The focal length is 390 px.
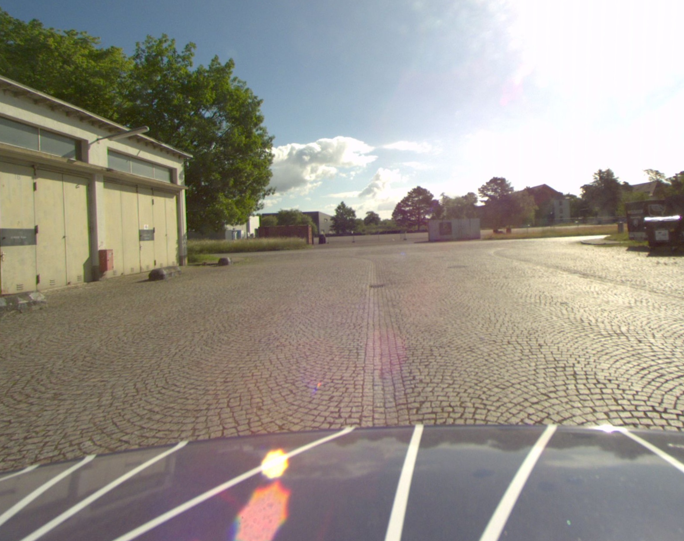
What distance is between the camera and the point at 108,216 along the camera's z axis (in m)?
16.3

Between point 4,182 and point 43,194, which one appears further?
point 43,194

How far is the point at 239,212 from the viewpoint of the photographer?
25.1 meters

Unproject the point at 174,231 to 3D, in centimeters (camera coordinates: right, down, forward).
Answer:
(-768, -199, 2091)

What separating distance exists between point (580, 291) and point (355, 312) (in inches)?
204

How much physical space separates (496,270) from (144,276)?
46.8 ft

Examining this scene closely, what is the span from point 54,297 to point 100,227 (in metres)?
3.17

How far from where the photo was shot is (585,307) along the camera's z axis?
6559mm

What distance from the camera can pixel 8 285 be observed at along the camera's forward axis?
1251 centimetres

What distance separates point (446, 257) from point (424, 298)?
11.1 meters

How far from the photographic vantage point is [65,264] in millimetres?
14378

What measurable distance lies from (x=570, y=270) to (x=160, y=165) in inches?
704

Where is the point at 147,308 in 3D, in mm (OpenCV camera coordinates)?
(-4231, 802, 10284)

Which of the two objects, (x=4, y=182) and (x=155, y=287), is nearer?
(x=4, y=182)

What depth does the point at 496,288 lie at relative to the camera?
30.6ft

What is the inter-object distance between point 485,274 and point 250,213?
58.6ft

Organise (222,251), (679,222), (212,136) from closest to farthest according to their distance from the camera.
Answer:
(679,222), (212,136), (222,251)

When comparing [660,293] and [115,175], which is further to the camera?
[115,175]

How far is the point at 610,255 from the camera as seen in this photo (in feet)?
47.9

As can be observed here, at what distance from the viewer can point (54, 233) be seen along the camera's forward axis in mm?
13882

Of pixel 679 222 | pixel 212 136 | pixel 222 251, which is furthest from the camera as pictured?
pixel 222 251

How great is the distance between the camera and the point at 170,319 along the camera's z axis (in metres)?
8.96

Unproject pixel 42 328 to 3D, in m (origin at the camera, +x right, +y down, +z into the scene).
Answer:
(-5.37, 0.99, 8.82)
